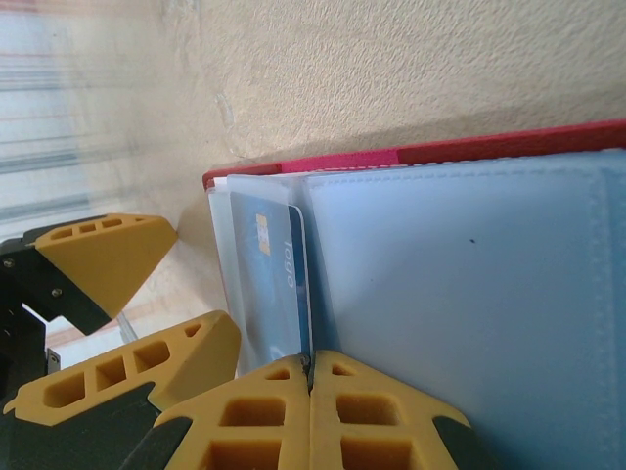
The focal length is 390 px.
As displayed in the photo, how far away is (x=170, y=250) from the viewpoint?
23.9 centimetres

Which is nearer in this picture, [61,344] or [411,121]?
[411,121]

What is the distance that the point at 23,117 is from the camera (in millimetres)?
573

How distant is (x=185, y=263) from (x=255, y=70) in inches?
5.48

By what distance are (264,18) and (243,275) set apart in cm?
7.8

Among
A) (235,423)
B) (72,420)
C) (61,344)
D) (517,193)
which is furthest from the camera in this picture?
(61,344)

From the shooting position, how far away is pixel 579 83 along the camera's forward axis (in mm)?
47

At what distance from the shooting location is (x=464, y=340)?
0.205 ft

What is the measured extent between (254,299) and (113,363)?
4.6cm

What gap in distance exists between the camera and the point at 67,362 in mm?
690

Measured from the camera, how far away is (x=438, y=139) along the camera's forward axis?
65mm

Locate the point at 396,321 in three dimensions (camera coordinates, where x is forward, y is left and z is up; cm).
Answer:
(7.4, -1.7, -1.7)

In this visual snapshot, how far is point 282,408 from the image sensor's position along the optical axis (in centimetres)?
7.2

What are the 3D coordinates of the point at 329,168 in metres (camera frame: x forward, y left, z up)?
(0.089, -0.004, 0.015)

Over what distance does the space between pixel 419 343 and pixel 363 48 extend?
0.185ft

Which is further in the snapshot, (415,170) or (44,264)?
(44,264)

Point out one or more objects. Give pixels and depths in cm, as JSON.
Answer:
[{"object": "grey-blue pocket", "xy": [469, 294], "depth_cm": 6.0}]

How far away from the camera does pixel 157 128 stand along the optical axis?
19.7cm
